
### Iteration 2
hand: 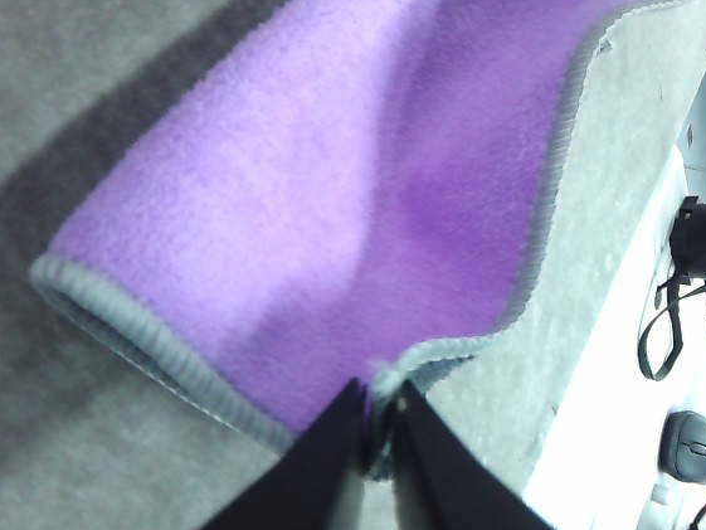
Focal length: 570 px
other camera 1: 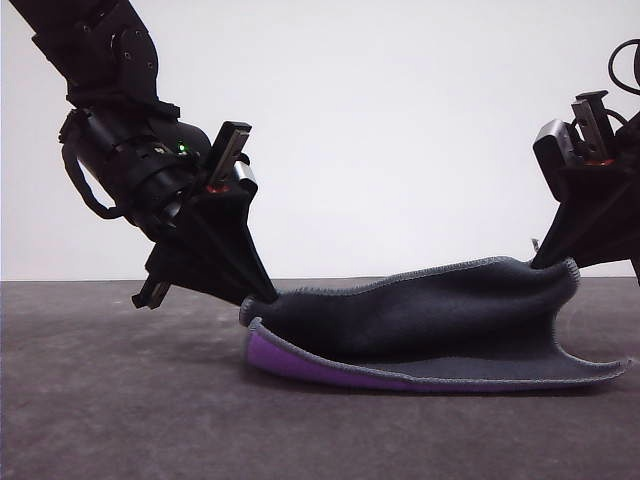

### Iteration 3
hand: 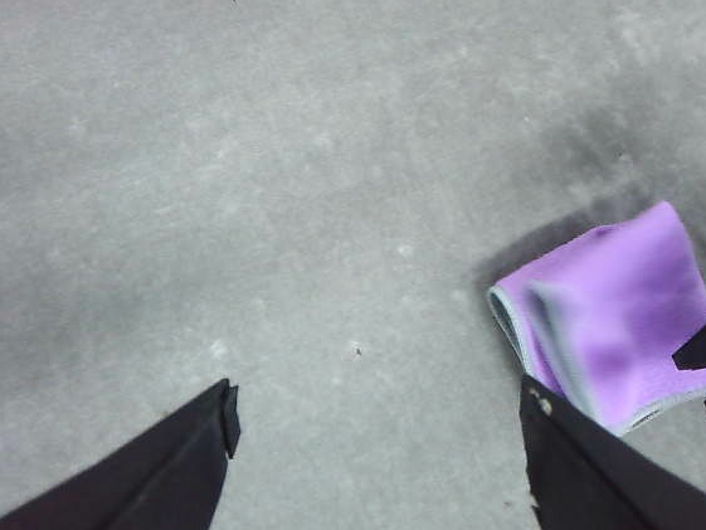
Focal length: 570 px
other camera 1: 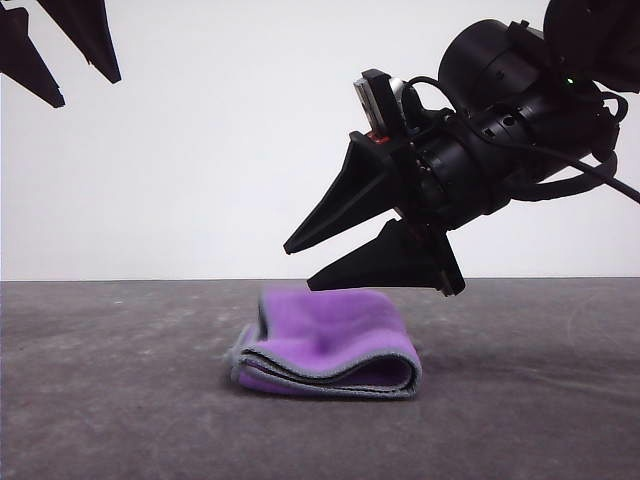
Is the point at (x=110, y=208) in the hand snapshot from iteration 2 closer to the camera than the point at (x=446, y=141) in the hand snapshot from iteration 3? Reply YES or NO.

YES

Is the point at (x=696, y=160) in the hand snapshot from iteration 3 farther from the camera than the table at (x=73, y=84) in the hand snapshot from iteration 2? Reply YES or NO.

YES

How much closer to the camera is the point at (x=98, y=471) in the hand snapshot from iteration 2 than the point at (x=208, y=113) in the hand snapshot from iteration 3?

22.9 cm

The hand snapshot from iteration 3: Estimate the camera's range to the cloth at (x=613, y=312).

roughly 34.8 cm

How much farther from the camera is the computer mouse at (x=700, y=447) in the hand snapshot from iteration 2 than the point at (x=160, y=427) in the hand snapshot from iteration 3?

34.9 cm

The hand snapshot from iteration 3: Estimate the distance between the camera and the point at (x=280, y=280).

roughly 34.6 cm

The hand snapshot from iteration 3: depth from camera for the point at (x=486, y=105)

roughly 39.3 cm

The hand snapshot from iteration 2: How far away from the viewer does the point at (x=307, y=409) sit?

roughly 13.3 cm

